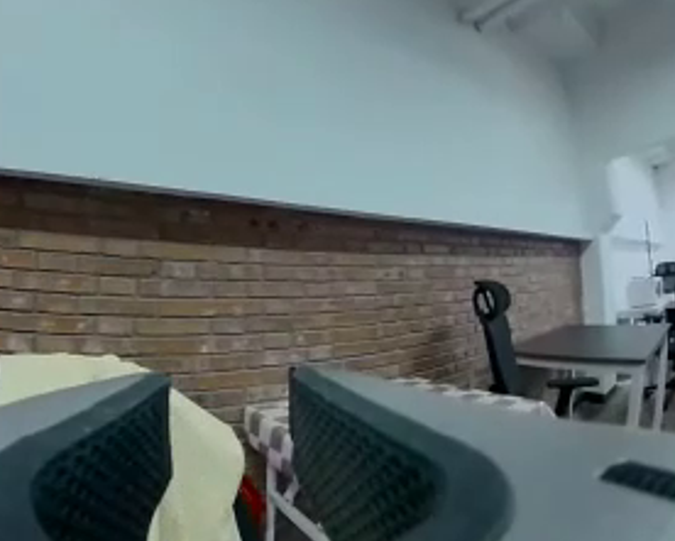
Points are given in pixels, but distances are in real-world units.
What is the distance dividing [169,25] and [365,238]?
1.03m

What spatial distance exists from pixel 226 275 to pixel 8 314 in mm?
621

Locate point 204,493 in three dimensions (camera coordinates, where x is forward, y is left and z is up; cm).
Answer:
(26.4, 9.4, -17.9)

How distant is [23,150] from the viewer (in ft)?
2.03

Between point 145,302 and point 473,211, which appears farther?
point 473,211

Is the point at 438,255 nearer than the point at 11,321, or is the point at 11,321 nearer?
the point at 11,321

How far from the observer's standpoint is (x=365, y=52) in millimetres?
1371

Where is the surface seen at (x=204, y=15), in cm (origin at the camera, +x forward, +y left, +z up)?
(92.1, 37.9, 78.9)

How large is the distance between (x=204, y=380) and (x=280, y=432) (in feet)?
0.87

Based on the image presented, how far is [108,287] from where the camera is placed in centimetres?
86.3

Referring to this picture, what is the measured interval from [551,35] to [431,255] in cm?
245.6

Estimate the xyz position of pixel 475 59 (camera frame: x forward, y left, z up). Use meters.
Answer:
(1.987, -0.870, 1.181)

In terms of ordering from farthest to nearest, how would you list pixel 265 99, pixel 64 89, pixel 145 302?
pixel 265 99 → pixel 145 302 → pixel 64 89

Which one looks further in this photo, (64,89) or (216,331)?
(216,331)

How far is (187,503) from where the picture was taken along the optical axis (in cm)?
25.2

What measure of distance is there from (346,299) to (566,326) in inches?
84.68

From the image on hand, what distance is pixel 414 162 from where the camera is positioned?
1.50 metres

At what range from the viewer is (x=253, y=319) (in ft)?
3.74

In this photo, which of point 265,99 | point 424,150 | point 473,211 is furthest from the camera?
point 473,211

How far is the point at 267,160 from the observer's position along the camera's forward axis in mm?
1055

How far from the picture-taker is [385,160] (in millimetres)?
1387

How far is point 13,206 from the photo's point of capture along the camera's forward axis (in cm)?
69.8

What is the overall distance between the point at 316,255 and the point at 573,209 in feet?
7.94
